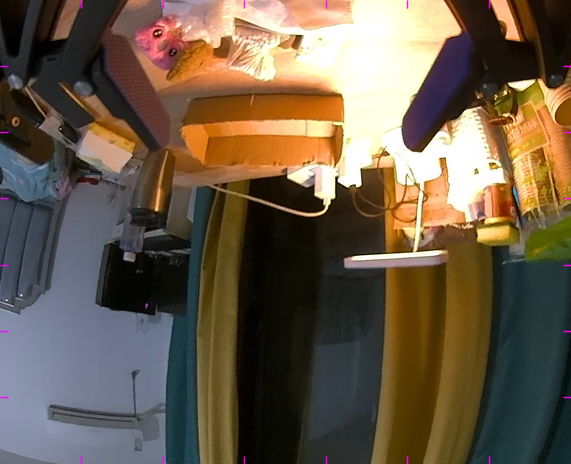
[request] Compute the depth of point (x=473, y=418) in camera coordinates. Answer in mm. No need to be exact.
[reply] About 401mm.
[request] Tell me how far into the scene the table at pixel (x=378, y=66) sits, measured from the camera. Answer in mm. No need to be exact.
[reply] Somewhere near 334mm.
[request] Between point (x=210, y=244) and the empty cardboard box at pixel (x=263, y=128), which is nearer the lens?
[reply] It's the empty cardboard box at pixel (x=263, y=128).
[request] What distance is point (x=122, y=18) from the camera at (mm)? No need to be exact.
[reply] Somewhere near 243mm.
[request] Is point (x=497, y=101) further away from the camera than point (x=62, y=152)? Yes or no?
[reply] no
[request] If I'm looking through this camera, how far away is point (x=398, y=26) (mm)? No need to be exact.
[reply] It's about 260mm away.
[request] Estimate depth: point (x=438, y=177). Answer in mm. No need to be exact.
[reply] It's about 479mm away.
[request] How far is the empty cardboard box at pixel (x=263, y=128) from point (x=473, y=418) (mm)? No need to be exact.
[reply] roughly 761mm
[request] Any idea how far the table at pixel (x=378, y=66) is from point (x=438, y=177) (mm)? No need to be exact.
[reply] The distance is about 257mm.
